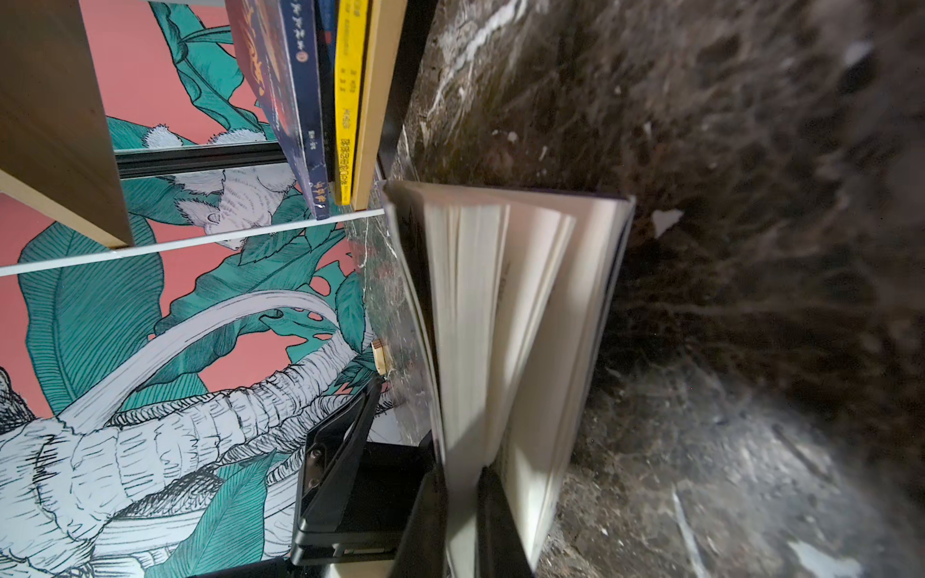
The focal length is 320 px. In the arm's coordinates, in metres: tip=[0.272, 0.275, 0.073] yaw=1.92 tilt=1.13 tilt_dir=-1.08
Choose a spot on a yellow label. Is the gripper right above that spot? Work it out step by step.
Yellow label: at (348, 57)
Going straight down, the gripper lands at: (612, 405)
Gap right in the picture ≈ -0.141 m
Gap up in the picture ≈ 0.098 m
Picture right, in the arm's axes = (cos(yaw), sin(yaw)) = (cos(1.92), sin(1.92)) = (-0.342, 0.940)
Picture up, in the arm's axes = (-sin(yaw), cos(yaw)) = (-0.940, -0.342)
Move = gap right * picture right + gap up * picture up = -0.141 * (-0.342, 0.940) + 0.098 * (-0.940, -0.342) = (-0.044, -0.166) m
Target = tip + move = (0.272, 0.275) + (-0.044, -0.166) = (0.228, 0.109) m
Length of the move = sqrt((-0.044)^2 + (-0.166)^2) = 0.172 m
Lined up (within 0.02 m)? 0.172 >= 0.02, so no
